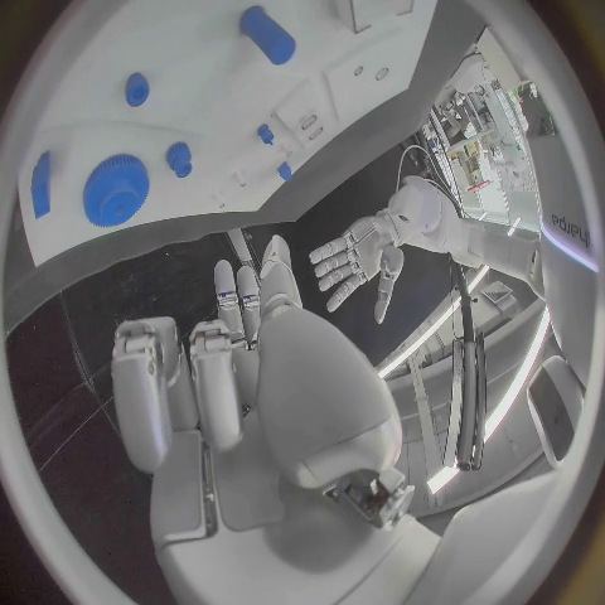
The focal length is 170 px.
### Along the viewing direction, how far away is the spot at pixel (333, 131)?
20.5 centimeters

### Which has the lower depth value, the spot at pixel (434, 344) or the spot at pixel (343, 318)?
the spot at pixel (343, 318)

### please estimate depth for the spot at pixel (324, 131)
19.3 centimeters

